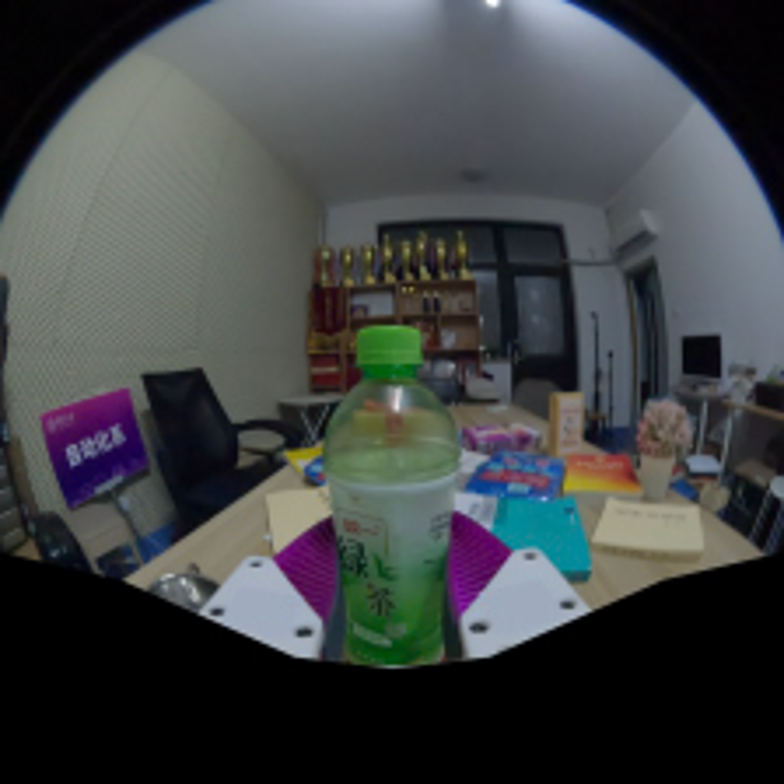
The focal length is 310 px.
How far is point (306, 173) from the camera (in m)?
2.467
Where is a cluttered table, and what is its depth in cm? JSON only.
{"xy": [246, 526], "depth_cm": 39.3}
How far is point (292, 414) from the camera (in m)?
2.701
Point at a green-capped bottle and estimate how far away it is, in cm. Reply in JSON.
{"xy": [390, 491], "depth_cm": 9.3}
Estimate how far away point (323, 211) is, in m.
3.309
